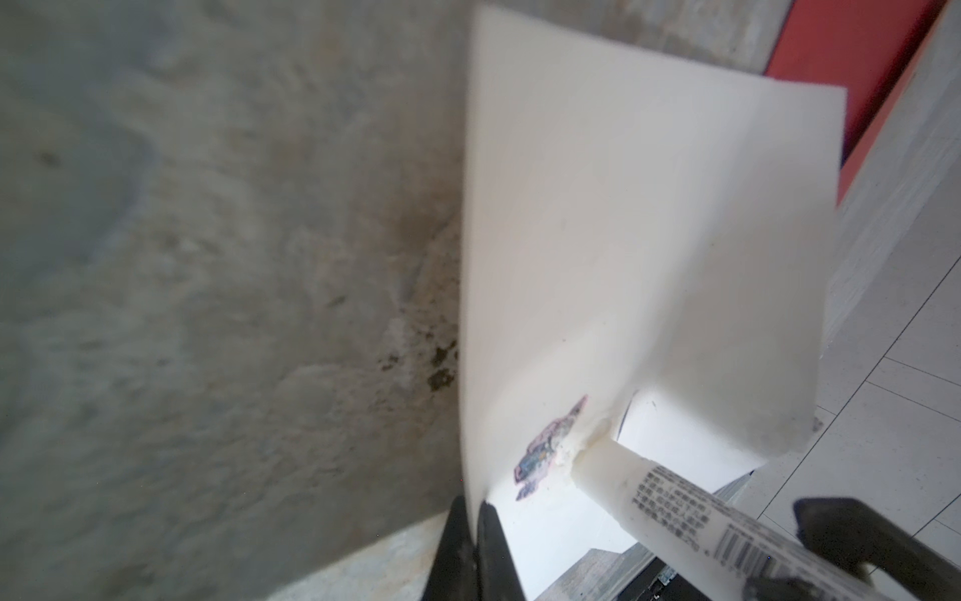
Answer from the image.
Prompt: If you trim the photo inward from its right edge, which gets cut off first, the small purple sticker @ column 532, row 468 or the white glue stick tube @ column 705, row 539?
Response: the white glue stick tube

Prompt: Is the white glue stick tube @ column 705, row 539's pixel column index in the image lower than the small purple sticker @ column 532, row 468's?
Response: no

